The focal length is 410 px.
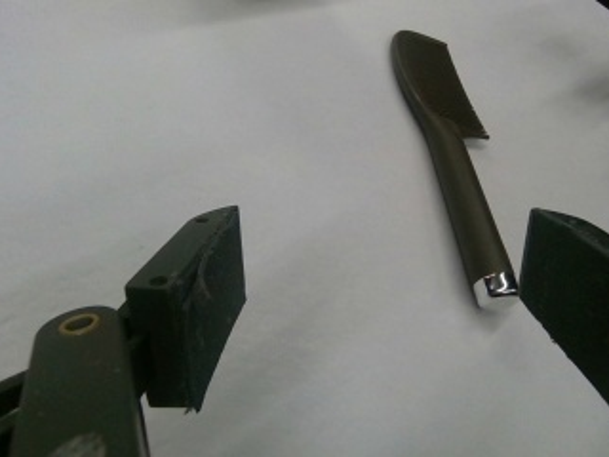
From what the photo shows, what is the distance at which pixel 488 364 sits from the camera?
0.170 meters

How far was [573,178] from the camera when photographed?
0.856 ft

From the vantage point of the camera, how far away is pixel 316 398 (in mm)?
147

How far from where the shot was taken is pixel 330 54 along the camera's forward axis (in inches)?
10.25

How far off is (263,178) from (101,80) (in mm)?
88

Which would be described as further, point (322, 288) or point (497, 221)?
point (497, 221)

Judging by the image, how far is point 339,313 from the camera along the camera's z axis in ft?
0.548

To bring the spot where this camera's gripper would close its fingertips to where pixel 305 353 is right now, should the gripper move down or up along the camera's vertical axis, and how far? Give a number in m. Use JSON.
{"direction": "down", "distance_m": 0.045}

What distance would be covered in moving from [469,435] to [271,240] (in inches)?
4.30

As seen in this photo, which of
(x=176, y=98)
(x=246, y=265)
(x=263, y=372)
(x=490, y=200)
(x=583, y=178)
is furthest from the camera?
(x=583, y=178)

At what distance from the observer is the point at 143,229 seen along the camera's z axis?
0.166 meters

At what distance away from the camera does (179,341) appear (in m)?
0.071

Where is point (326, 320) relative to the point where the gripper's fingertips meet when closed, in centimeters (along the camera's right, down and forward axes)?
(-1.1, 3.5, 5.3)

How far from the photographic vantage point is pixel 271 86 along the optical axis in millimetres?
229

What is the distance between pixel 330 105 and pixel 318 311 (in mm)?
124

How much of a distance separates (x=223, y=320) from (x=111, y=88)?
156 mm

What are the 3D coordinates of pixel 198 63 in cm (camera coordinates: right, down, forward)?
(-5.5, -8.7, 22.4)

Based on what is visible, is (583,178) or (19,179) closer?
(19,179)

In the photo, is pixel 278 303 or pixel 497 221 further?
pixel 497 221

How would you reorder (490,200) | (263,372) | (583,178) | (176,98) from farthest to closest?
(583,178) > (490,200) > (176,98) > (263,372)

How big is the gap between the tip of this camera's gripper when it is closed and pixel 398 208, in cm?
10.0

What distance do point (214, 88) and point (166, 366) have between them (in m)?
0.175

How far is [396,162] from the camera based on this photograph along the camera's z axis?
223 millimetres

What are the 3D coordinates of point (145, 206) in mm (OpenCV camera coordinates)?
(-63, -9, 171)

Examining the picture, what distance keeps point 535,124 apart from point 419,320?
0.645ft

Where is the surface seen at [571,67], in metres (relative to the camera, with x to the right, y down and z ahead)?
(0.239, -0.144, 0.347)

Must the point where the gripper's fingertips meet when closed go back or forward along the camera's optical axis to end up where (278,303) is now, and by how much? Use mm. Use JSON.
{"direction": "forward", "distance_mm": 53}
